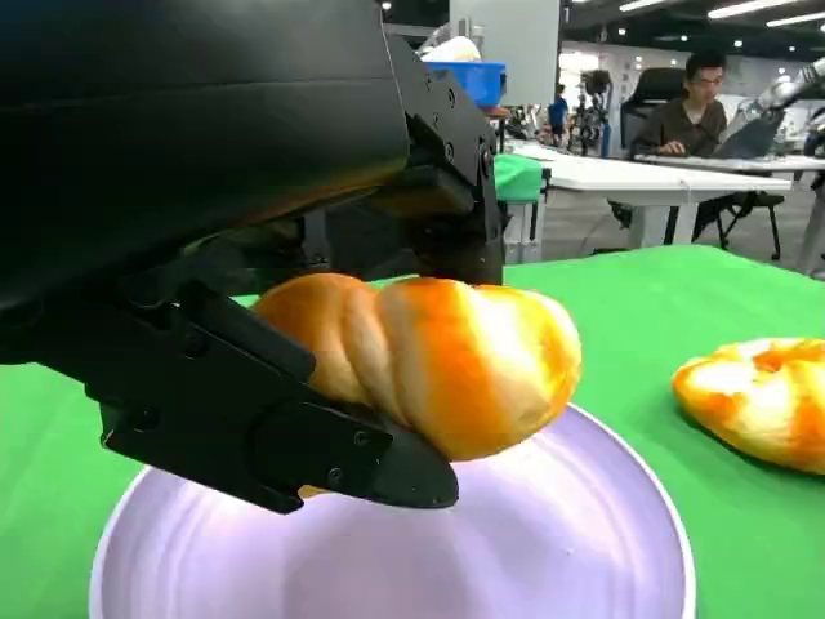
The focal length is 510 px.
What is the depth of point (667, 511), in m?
0.176
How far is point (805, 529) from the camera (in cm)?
20.0
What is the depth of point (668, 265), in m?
0.568
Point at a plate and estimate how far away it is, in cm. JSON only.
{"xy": [553, 542], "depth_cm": 19.2}
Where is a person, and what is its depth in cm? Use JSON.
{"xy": [698, 111], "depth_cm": 257.7}
